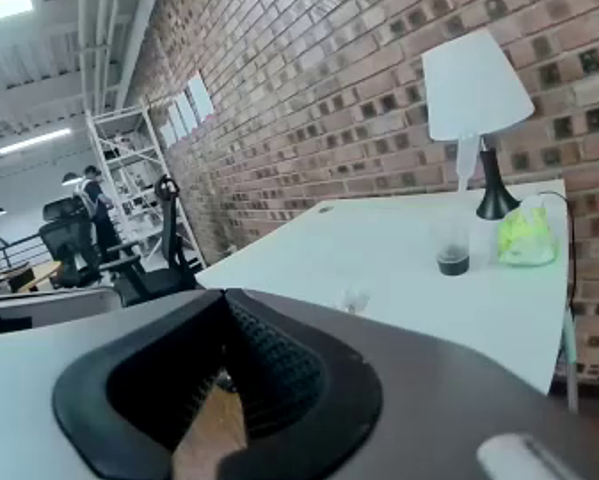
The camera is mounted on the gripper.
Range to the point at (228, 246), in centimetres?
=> Around 215.9 centimetres.
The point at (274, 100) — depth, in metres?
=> Around 1.035 metres.
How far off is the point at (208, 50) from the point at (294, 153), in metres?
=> Around 0.789 metres.
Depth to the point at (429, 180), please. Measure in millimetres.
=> Around 792 millimetres.
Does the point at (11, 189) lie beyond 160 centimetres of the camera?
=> Yes.
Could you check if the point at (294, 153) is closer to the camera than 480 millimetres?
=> No.
